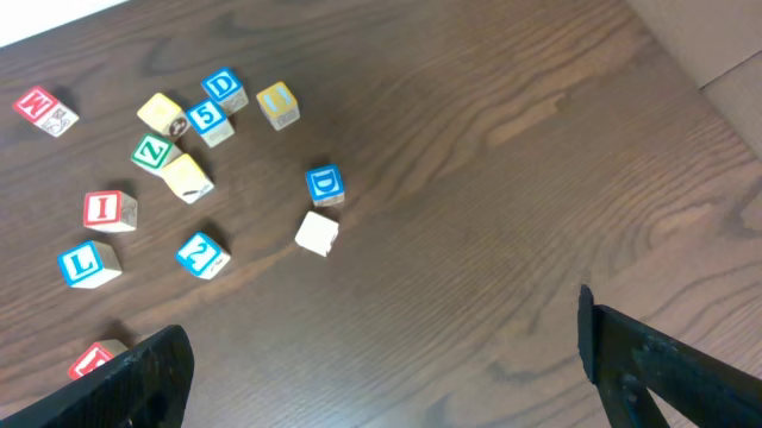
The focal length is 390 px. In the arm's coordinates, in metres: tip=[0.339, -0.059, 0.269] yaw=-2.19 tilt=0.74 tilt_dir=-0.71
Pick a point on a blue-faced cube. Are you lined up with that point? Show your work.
Blue-faced cube: pixel (88, 263)
Where the gripper would land, going straight down: (354, 340)
Offset right in the image ≈ -0.234 m
Offset up in the image ≈ 0.062 m
Image right, in the arm's axes = (cos(yaw), sin(yaw)) = (cos(-2.19), sin(-2.19)) = (-0.580, -0.814)
Image up, in the arm's axes = (-sin(yaw), cos(yaw)) = (0.814, -0.580)
Move = offset right · image right + offset up · image up = -0.234 · (-0.580, -0.814) + 0.062 · (0.814, -0.580) = (0.186, 0.155) m
New position = tip + move = (0.339, -0.059) + (0.186, 0.155) = (0.525, 0.096) m
Distance to move = √(0.186² + 0.155²) = 0.242 m
Lined up (within 0.02 m)? 0.242 ≥ 0.02, so no
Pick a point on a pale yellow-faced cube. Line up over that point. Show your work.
Pale yellow-faced cube: pixel (279, 105)
Where the gripper would land, going straight down: (354, 340)
Offset right in the image ≈ -0.083 m
Offset up in the image ≈ 0.226 m
Image right, in the arm's axes = (cos(yaw), sin(yaw)) = (cos(-2.19), sin(-2.19)) = (-0.580, -0.814)
Image up, in the arm's axes = (-sin(yaw), cos(yaw)) = (0.814, -0.580)
Move = offset right · image right + offset up · image up = -0.083 · (-0.580, -0.814) + 0.226 · (0.814, -0.580) = (0.232, -0.064) m
New position = tip + move = (0.339, -0.059) + (0.232, -0.064) = (0.571, -0.123) m
Distance to move = √(0.232² + (-0.064)²) = 0.241 m
Lined up before moving (within 0.02 m)? 0.241 ≥ 0.02, so no
